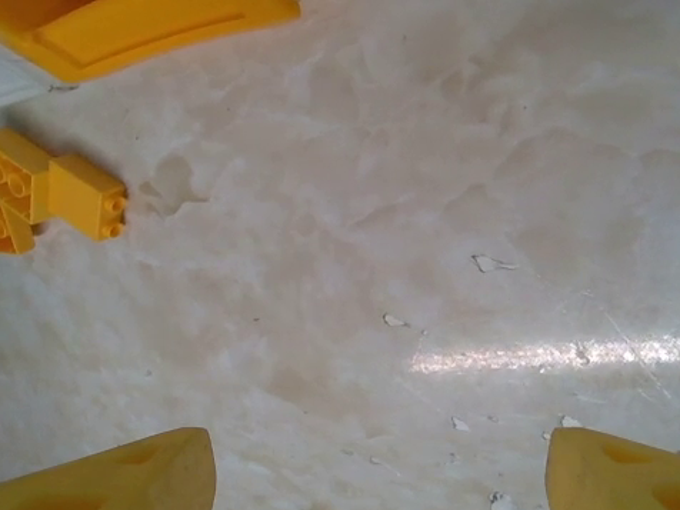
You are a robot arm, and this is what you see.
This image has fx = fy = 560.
- the surface at x=47, y=0 distance from the surface at x=227, y=405: 214 millimeters
- the surface at x=9, y=190 vs the surface at x=547, y=250 nearer camera: the surface at x=547, y=250
- the surface at x=227, y=405 distance from lens: 321 millimeters
- the surface at x=47, y=0 camera distance: 225 millimeters
- depth of the surface at x=543, y=496: 235 millimeters
